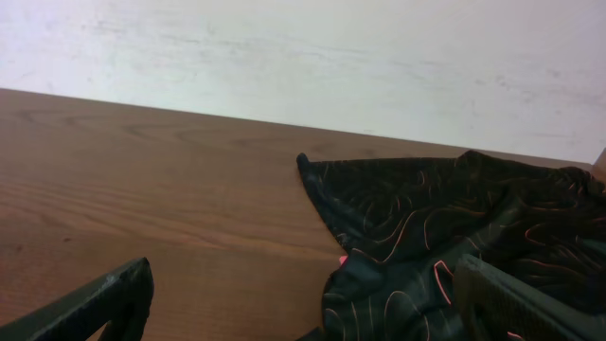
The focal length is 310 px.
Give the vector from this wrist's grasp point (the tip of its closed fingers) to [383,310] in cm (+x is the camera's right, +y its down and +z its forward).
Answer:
(7.0, 8.3, 16.0)

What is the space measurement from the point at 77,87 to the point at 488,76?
0.789m

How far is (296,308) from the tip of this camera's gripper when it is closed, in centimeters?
19.5

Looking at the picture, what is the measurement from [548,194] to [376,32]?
0.356m

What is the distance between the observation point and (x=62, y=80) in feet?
2.041

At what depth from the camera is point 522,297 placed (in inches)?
2.69

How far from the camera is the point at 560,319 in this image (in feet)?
0.203

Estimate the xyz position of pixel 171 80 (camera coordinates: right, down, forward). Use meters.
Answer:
(-0.249, -0.171, 0.595)

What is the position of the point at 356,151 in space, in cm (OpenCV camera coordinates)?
(9.8, -3.2, 53.7)

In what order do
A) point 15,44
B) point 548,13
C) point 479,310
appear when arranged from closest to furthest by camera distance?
point 479,310, point 548,13, point 15,44

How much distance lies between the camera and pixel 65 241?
0.994 feet

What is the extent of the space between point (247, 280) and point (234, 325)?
0.044 metres

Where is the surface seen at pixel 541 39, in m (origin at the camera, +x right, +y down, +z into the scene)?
(0.387, -0.209, 0.488)

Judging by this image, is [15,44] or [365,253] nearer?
[365,253]

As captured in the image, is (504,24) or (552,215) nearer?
(552,215)

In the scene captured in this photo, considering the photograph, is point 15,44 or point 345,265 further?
point 15,44

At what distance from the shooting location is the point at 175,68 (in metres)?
0.582

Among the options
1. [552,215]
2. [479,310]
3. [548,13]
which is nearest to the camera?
[479,310]

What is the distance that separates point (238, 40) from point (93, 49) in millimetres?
289

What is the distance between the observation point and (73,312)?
63mm

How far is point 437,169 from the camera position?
0.482m

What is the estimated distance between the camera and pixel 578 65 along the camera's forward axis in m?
0.502

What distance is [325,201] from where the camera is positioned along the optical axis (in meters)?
0.392

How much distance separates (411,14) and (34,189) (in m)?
0.580

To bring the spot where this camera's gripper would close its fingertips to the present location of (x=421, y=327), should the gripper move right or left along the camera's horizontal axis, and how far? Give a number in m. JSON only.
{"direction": "right", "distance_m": 0.096}

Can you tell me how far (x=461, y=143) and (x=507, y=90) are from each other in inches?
4.64

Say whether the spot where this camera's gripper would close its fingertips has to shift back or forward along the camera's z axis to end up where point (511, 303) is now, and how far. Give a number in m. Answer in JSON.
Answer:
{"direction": "back", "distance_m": 0.026}
